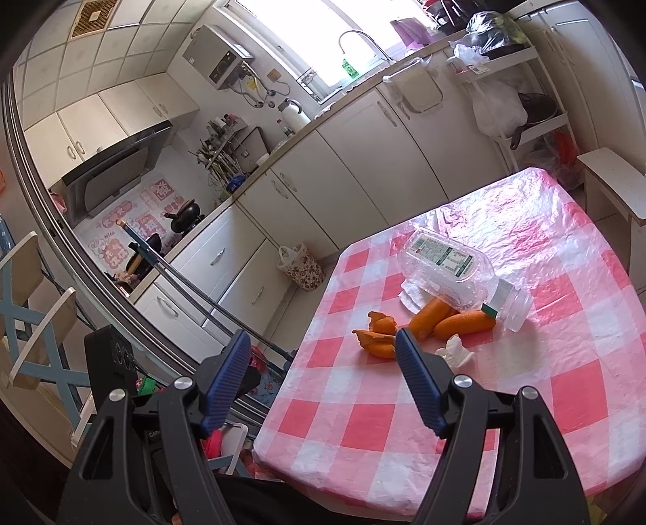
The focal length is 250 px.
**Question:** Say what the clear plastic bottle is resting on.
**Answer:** The clear plastic bottle is on the table with the checked cloth.

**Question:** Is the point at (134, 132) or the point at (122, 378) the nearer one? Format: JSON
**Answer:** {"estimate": "point at (122, 378)"}

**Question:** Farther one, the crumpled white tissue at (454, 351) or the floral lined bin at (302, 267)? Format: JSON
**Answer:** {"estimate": "floral lined bin"}

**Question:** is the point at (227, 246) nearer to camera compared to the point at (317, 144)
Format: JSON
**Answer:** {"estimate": false}

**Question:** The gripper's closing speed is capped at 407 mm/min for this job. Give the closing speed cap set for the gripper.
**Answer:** 407 mm/min

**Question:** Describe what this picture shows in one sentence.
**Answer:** A tilted wide-angle view of a kitchen with white cabinets, where black gripper jaws reach toward a table with a pink and white checked cloth holding a clear plastic bottle, orange items and crumpled white scraps.

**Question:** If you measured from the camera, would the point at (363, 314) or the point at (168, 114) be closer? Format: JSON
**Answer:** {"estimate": "point at (363, 314)"}

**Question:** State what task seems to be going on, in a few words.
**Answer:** Clearing items off a table

